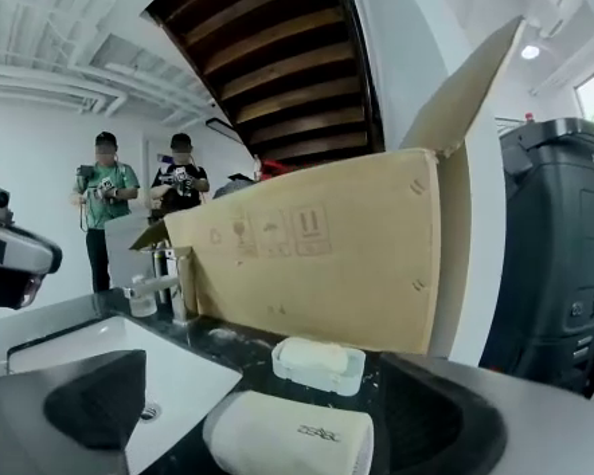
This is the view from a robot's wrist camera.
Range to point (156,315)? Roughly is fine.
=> About 40 centimeters
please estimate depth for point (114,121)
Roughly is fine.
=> About 172 centimeters
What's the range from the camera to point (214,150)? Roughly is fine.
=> About 310 centimeters
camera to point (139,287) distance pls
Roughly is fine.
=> About 29 centimeters
